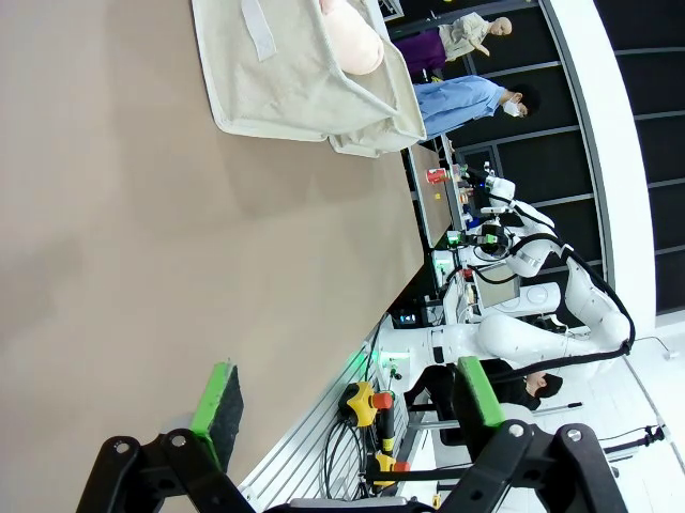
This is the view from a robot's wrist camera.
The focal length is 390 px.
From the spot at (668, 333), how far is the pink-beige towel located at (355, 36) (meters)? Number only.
4.5
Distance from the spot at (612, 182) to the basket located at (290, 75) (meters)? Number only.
4.1
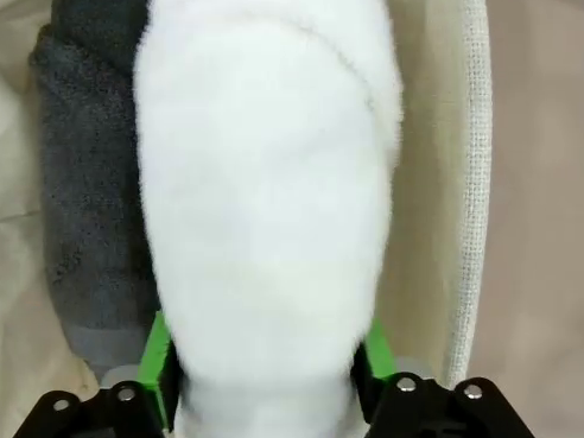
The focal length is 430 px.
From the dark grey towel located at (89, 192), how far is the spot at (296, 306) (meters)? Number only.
0.1
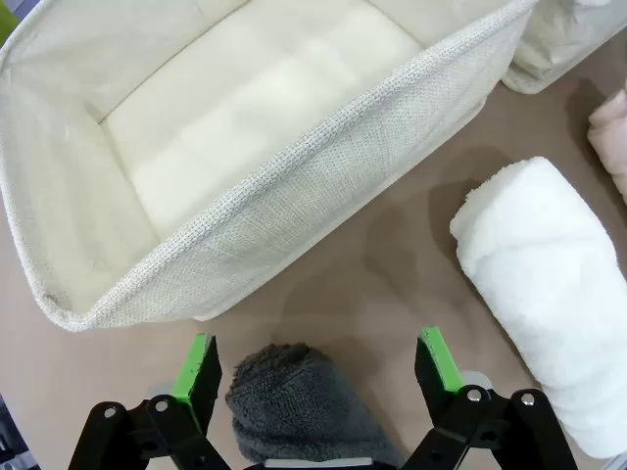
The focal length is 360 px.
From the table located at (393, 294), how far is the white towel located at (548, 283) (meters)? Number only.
0.1
